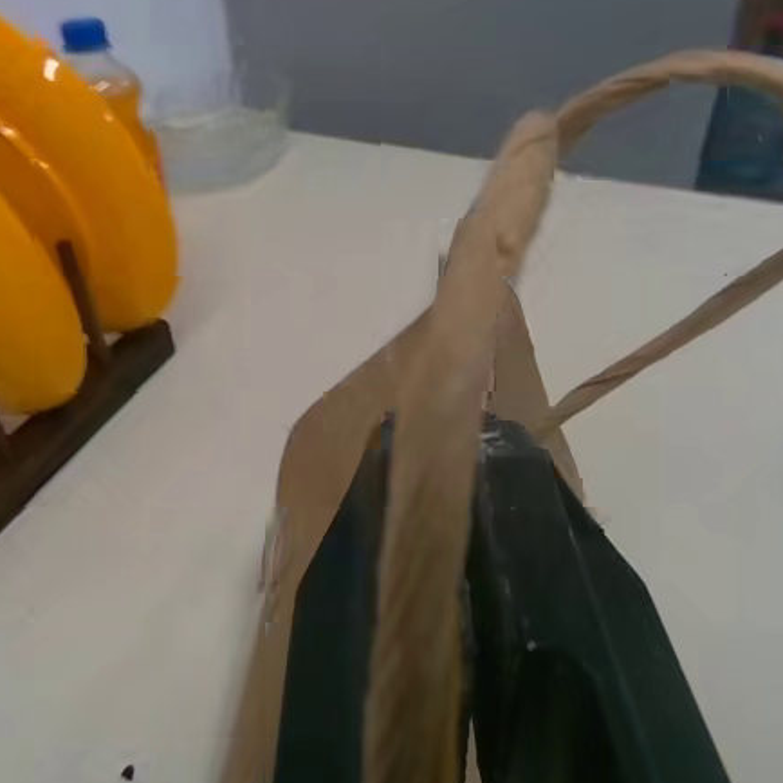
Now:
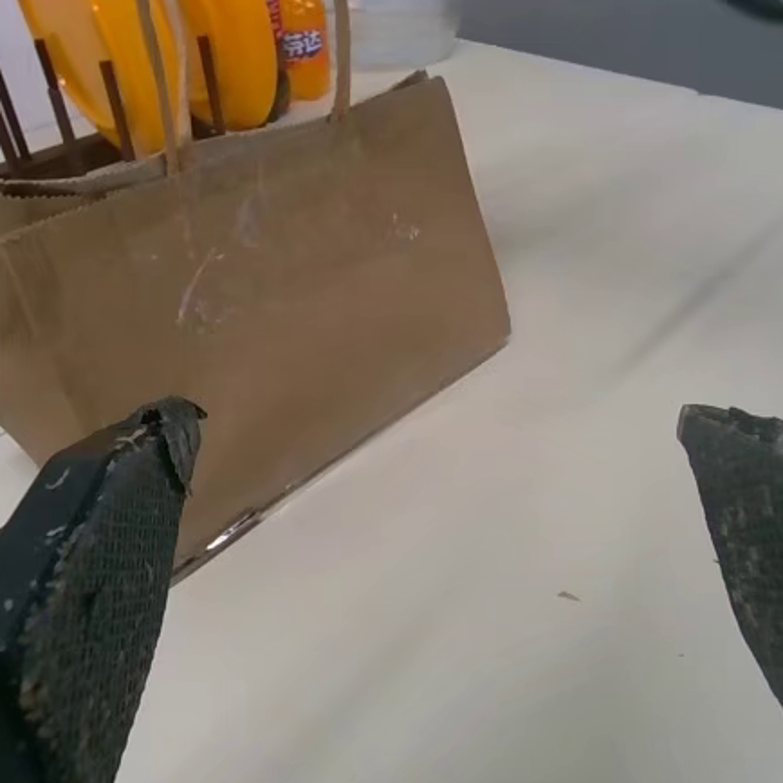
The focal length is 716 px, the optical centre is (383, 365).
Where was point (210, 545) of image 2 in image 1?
out of view
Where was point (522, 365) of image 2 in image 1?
[688, 622]
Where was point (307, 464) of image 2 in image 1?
out of view
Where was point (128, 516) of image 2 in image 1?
on the gripper
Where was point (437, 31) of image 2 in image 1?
[271, 127]
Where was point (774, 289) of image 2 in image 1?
out of view
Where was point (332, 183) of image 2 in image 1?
hidden
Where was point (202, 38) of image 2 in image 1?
[72, 241]
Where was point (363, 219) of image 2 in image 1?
hidden
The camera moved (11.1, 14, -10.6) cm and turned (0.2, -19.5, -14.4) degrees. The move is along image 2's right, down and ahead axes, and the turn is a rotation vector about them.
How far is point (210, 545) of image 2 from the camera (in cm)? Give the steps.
In image 1: out of view, so can't triangulate
Estimated depth ≈ 25.8 cm
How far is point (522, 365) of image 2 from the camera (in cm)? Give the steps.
In image 1: (688, 622)
Lens distortion: small
Corrected for the turn = (688, 622) rotated by (-0.2, 19.5, 14.4) degrees = (936, 801)
Parallax in y = 801 - 365 = 436 px
Pixels from centre = 801 - 365 = 436 px
Depth = (focal length × move down - pixels from centre × move ahead) / parallax = (716 × 14 - 436 × (-10.6)) / 436 = (10024 - (-4621.6)) / 436 = 14645.6 / 436 = 33.6 cm
